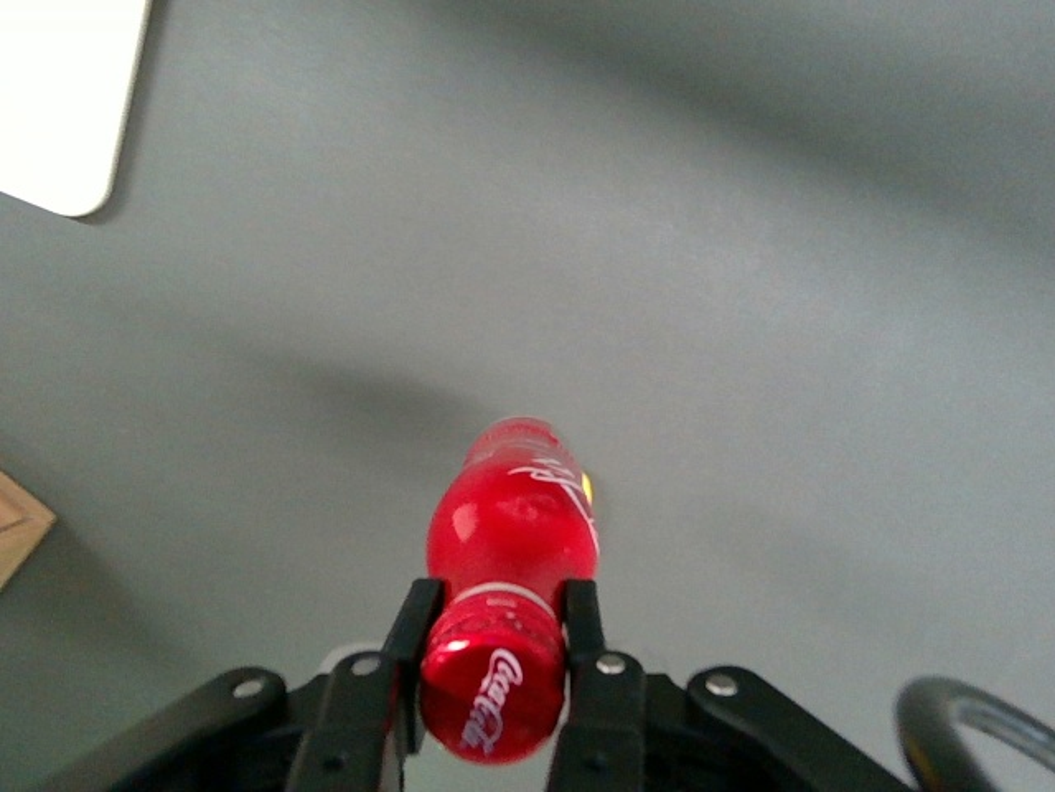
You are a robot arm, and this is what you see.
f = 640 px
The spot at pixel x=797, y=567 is 0.0 cm above the table.
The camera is 51.3 cm above the table.
